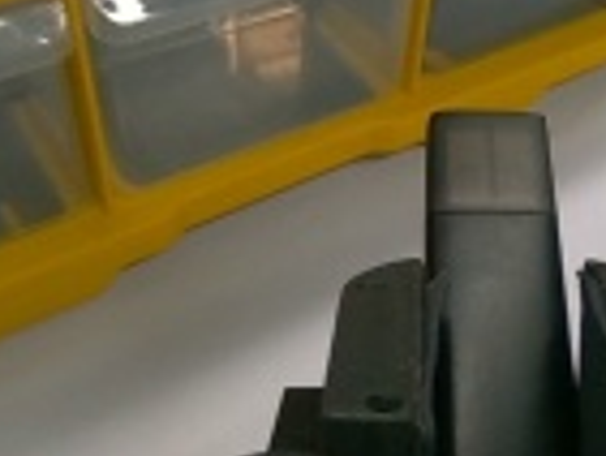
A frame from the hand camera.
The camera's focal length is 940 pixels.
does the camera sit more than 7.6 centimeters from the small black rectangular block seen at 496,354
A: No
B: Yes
B
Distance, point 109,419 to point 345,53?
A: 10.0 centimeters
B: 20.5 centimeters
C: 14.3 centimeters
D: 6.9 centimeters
C
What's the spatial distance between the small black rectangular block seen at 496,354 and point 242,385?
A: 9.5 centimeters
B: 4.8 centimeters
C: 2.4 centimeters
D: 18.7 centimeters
D
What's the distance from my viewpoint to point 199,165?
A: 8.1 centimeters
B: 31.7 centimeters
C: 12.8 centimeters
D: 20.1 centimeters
B
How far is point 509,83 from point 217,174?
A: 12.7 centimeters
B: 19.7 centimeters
A
